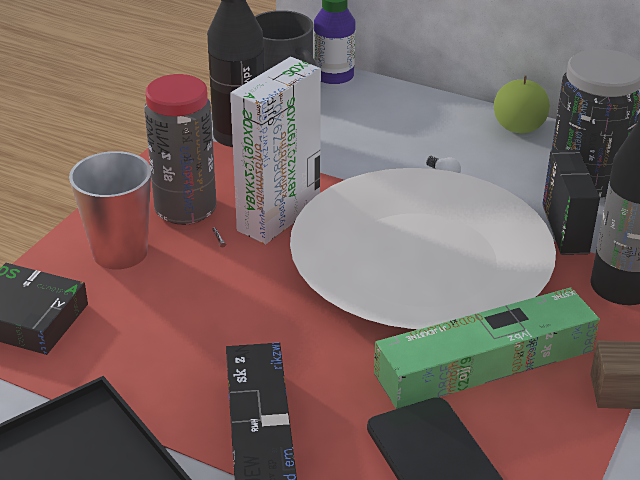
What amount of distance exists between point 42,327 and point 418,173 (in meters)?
0.427

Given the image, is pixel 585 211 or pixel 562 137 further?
pixel 562 137

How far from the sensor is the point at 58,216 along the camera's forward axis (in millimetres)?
2456

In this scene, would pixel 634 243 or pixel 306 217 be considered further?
pixel 306 217

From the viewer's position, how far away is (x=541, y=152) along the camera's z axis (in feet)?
4.232

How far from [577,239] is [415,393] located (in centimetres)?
26.8

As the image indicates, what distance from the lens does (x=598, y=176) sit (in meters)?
1.196

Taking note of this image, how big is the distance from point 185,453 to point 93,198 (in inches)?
10.35

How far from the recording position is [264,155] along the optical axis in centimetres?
108.8

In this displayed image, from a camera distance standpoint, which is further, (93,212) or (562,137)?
(562,137)

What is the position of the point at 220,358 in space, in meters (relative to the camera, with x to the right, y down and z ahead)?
(-0.088, 0.104, 1.020)

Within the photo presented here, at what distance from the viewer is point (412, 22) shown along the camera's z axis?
4.509ft

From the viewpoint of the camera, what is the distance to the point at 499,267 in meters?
1.116

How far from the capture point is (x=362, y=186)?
119.9cm

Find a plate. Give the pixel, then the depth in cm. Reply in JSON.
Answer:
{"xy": [421, 246], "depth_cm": 114.3}

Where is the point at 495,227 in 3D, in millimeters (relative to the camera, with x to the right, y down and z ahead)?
(176, -13, 1161)

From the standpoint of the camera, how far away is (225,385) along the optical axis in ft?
3.259

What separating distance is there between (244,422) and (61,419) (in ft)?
0.532
